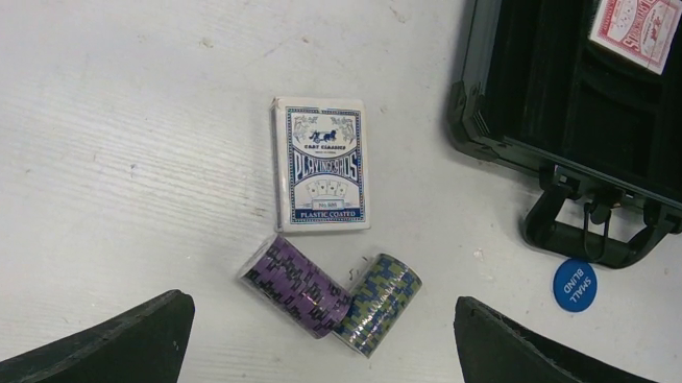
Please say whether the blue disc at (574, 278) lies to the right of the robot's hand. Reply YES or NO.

YES.

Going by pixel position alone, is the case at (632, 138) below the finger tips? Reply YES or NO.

NO.

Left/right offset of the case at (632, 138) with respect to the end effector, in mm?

Right by 280 mm.

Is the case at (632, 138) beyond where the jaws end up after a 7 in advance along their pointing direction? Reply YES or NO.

YES.

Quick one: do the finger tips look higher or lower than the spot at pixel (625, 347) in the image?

Higher.

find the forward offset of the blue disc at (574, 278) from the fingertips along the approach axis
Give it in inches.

~6.4 in.

